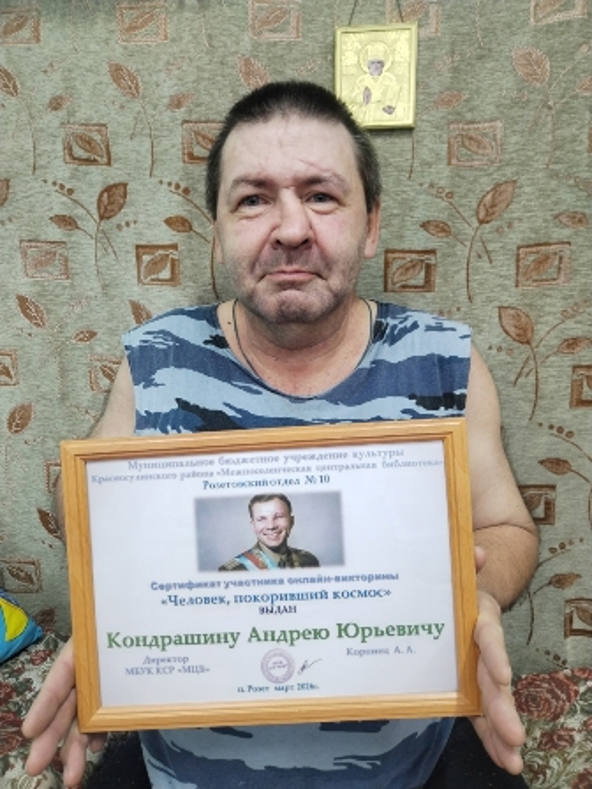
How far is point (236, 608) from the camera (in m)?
0.47
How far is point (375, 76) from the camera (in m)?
0.78
